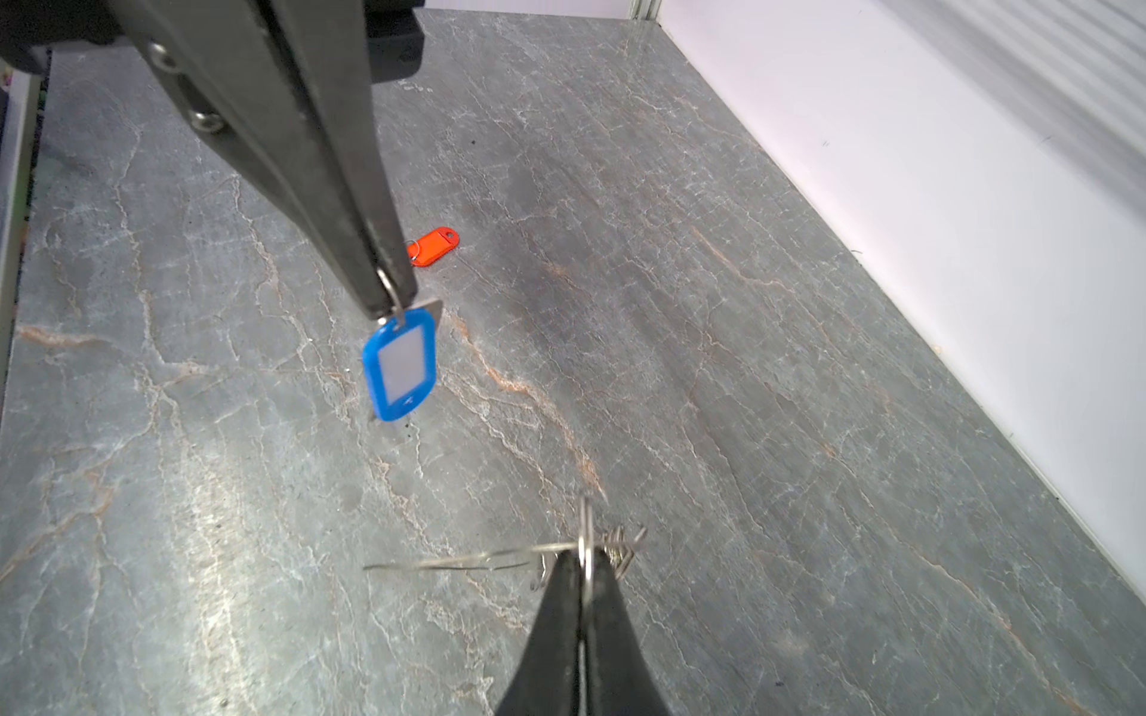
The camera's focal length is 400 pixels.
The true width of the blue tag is 2.2 cm.
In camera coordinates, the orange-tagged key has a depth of 33.5 cm.
